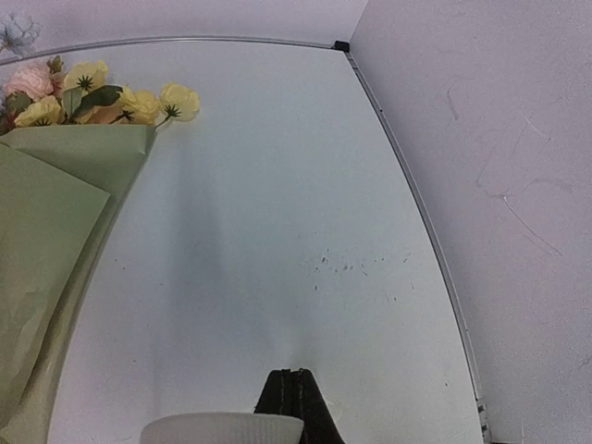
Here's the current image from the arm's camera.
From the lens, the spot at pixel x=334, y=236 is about 36 cm away.
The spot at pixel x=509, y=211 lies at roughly 30 cm from the camera.
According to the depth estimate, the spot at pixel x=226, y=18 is 49 cm from the camera.
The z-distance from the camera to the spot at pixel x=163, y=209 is 32 cm.
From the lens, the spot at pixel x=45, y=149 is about 26 cm away.
